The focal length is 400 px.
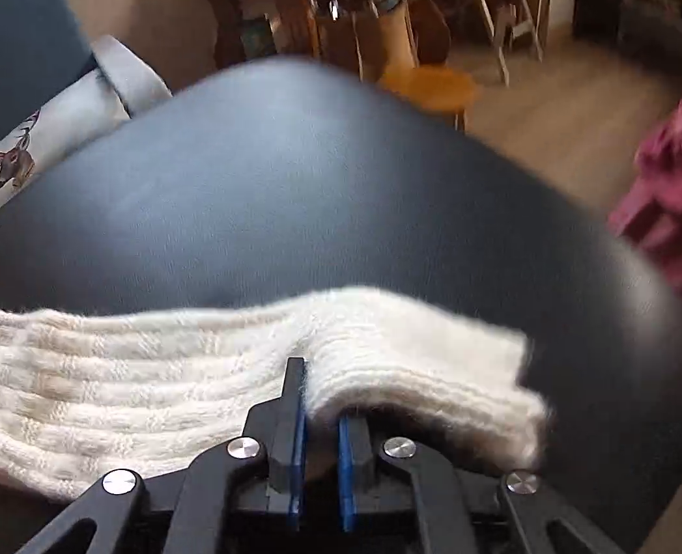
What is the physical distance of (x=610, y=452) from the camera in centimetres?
14.2

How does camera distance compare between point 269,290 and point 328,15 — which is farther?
point 328,15

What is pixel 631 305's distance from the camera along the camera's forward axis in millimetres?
182

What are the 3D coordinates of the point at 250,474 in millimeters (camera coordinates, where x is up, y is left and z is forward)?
(-40, 18, 73)

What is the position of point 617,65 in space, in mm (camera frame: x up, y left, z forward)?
(937, -1282, 1314)

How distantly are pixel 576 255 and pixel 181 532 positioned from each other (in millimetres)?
231

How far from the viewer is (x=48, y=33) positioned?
0.587 metres

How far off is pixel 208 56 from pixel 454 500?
4.478 feet

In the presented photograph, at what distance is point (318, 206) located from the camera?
10.10 inches

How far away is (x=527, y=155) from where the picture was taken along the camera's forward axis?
1.028 metres

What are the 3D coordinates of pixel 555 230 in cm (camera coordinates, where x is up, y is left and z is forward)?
(2.7, -13.1, 21.9)

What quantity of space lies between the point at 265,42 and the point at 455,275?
1.160 meters

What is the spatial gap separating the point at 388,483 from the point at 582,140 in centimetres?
130.8

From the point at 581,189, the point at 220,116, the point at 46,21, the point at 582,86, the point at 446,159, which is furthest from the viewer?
the point at 582,86

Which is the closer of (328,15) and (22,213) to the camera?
(22,213)

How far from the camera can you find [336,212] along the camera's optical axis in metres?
0.250

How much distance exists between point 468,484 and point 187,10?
1.338 m

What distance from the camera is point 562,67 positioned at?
1310mm

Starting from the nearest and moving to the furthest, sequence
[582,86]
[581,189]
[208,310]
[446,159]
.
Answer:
[208,310] → [446,159] → [581,189] → [582,86]

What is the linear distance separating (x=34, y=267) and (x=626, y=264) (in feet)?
1.433

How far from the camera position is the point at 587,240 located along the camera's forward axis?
21.2cm

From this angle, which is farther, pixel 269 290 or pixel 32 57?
pixel 32 57

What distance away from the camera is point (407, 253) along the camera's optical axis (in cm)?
22.4
